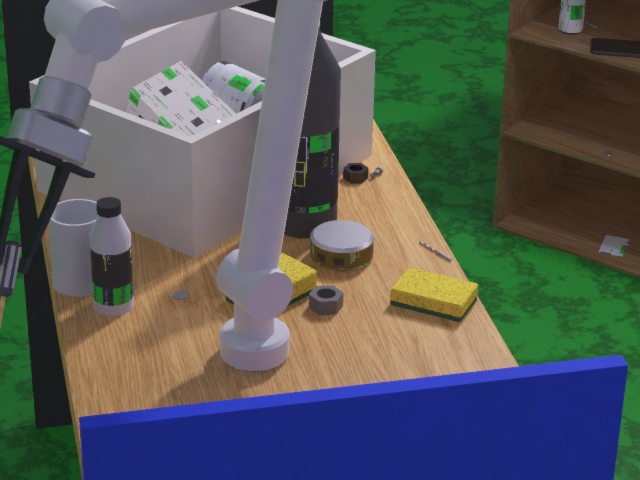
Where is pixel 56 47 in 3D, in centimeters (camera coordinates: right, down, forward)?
(-28.2, -20.6, 181.2)

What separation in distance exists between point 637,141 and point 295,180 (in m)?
1.66

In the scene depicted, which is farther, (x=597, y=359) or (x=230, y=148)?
(x=230, y=148)

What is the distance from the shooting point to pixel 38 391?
10.309 ft

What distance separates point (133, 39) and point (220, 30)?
0.618ft

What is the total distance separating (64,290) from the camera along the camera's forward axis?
216.8cm

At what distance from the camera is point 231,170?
7.431 ft

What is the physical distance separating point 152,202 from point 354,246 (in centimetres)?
28.1

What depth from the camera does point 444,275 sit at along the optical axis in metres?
2.23

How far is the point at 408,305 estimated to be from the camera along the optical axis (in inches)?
84.71

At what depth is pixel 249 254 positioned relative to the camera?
77.58 inches

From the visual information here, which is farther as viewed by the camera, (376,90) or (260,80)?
(376,90)

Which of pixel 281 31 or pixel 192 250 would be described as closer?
pixel 281 31

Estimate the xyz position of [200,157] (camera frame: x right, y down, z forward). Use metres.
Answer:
(-0.156, -0.107, 2.201)

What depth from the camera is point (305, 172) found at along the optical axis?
226.1cm

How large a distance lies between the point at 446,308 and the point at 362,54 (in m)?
0.48

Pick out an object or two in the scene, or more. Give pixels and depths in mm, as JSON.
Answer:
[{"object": "sponge", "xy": [434, 294], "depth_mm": 2140}, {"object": "bottle", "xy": [111, 260], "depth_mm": 2090}]

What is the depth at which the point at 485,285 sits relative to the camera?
3.67 m
